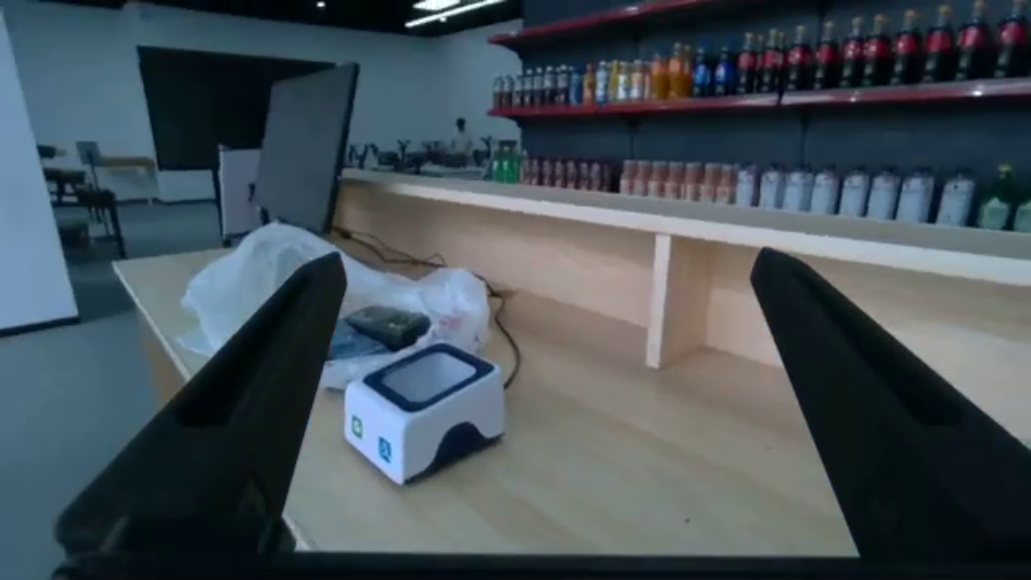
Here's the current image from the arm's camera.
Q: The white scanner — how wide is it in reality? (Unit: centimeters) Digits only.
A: 14.1
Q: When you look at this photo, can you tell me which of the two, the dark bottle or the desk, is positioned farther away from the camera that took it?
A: dark bottle
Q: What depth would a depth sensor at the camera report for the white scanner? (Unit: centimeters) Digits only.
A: 40.9
